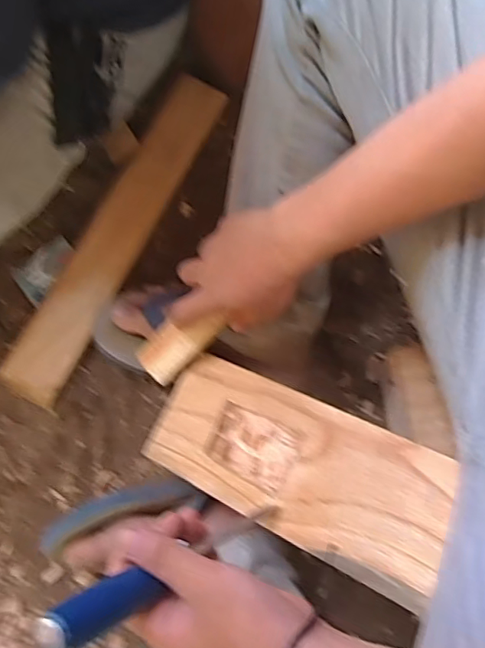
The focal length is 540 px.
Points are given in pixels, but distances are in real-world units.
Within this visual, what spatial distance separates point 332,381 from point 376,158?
352 millimetres

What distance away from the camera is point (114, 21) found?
0.521 meters

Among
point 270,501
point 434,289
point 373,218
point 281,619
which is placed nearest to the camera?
point 281,619

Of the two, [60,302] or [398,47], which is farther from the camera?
[60,302]

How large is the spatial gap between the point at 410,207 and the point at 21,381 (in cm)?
46.4

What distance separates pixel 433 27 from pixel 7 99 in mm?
353

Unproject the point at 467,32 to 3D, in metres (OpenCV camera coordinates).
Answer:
(0.147, -0.190, 0.350)

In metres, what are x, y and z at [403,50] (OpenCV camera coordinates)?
(0.107, -0.183, 0.357)

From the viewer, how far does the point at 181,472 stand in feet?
1.673

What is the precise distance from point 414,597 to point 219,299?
264 millimetres

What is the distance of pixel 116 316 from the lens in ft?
1.947

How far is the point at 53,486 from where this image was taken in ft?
1.996

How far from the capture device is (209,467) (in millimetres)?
502

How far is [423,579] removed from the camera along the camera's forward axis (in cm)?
42.1

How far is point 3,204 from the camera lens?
0.481 m

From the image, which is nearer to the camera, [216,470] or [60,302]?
[216,470]

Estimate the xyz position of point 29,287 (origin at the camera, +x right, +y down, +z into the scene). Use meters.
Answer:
(-0.256, -0.044, 0.630)

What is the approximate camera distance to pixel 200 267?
1.576ft

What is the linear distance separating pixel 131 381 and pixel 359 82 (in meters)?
0.407

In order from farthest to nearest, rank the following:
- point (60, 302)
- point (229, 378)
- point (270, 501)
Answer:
1. point (60, 302)
2. point (229, 378)
3. point (270, 501)

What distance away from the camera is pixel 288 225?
38.5 cm

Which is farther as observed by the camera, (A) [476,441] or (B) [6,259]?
(B) [6,259]
